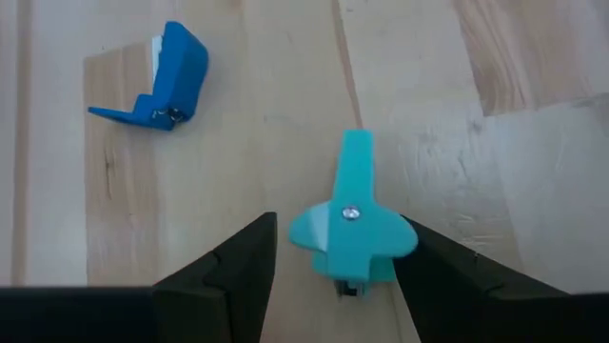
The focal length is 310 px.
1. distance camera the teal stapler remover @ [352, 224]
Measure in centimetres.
6.5
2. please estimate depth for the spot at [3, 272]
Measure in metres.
0.145
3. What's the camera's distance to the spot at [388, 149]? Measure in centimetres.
11.3
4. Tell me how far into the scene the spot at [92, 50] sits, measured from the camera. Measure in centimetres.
15.5
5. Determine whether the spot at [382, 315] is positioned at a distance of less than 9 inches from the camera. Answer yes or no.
yes
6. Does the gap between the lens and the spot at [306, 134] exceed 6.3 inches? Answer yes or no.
no
